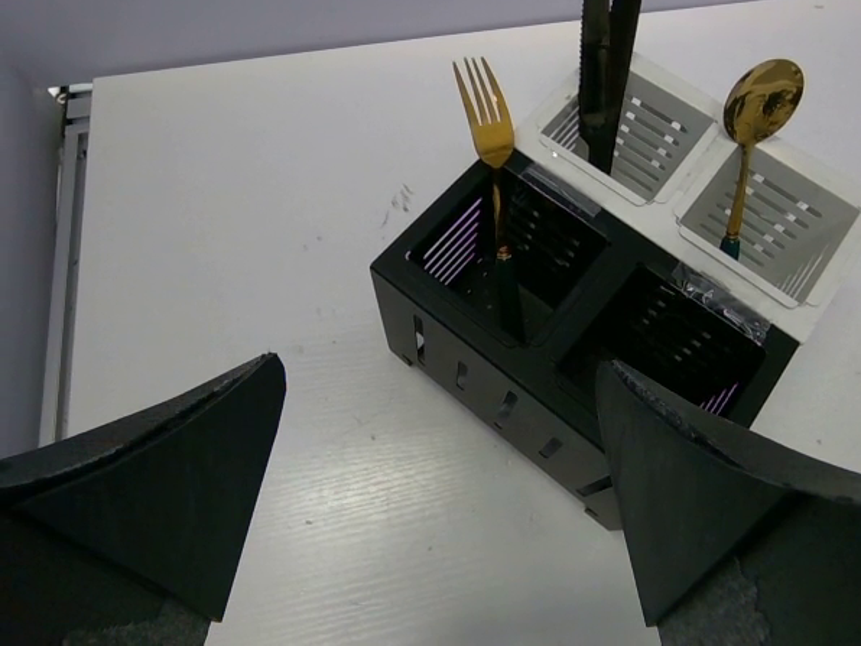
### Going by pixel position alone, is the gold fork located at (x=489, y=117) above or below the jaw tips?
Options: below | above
above

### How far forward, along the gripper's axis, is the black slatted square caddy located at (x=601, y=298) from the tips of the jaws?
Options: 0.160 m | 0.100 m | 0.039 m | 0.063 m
0.100 m

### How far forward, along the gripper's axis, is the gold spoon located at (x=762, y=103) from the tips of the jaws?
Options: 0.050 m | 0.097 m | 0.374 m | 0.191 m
0.191 m

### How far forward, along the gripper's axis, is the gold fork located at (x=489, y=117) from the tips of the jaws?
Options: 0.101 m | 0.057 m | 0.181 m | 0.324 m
0.181 m

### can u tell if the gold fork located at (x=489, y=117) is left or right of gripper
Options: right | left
right

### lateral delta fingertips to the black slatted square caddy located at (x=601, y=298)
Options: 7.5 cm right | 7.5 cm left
7.5 cm right

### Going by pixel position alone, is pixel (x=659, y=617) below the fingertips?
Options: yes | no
yes

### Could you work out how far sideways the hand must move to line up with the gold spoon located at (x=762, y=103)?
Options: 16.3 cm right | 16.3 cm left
16.3 cm right

